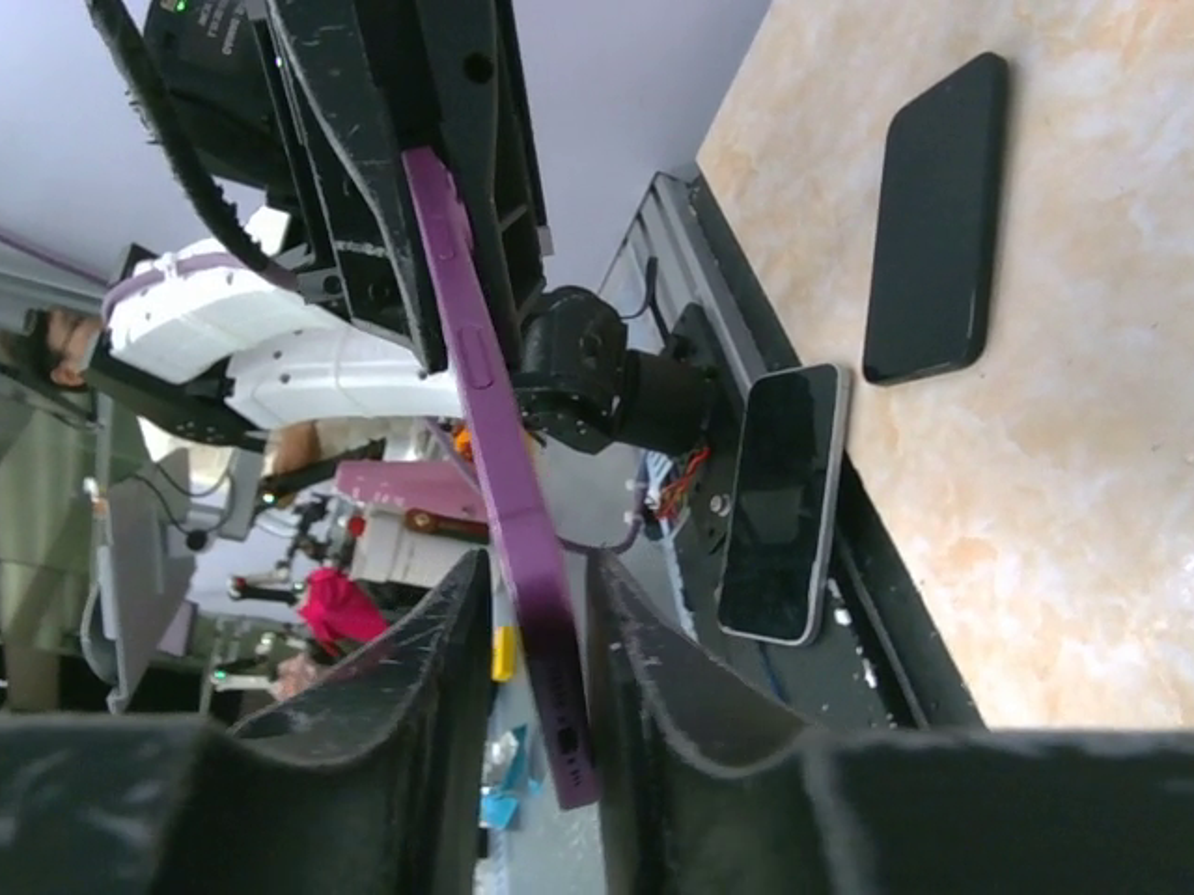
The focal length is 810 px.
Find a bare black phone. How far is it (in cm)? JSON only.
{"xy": [926, 334], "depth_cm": 36.2}
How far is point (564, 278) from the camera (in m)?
0.832
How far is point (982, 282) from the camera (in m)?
0.339
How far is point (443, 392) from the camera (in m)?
0.497
